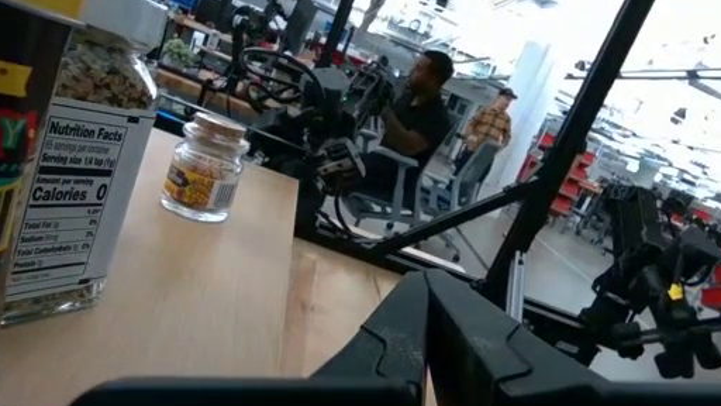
Question: Between the point at (95, 131) and the point at (638, 167), what's the distance in feet?
Answer: Approximately 15.7 feet.

Question: How much extra distance from the camera does the point at (437, 24) have compared with the point at (95, 131) in feet?
Answer: Approximately 14.4 feet.

Question: Could you estimate how far the point at (703, 157) is from the camera in feet?
Answer: Approximately 12.8 feet.

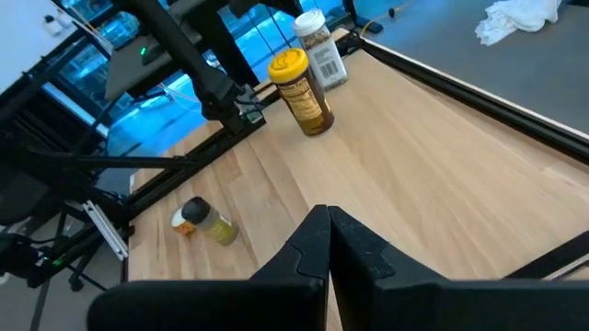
Question: Between the point at (555, 223) and the point at (524, 73), what's the distance in feet?
Answer: Approximately 5.4 feet.

Question: How much extra distance from the camera does the point at (524, 73) have compared with the point at (103, 237) in feet?
Answer: Approximately 2.5 feet.

Question: Could you estimate how far the point at (555, 223) is from the camera in feet?
Answer: Approximately 0.7 feet.

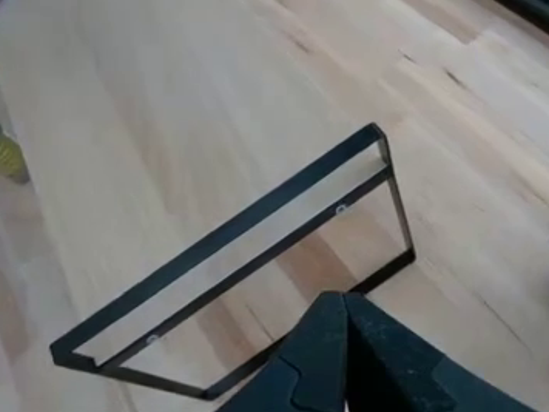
Question: Between the point at (39, 275) and the point at (62, 135), what's the distance in feet?
Answer: Approximately 0.7 feet.

Question: How much extra distance from the camera does the point at (39, 275) have compared with the point at (415, 368) in feet?
Answer: Approximately 1.5 feet.

Question: Could you estimate how far the point at (62, 135) is from the camera in feet?
Answer: Approximately 1.2 feet.

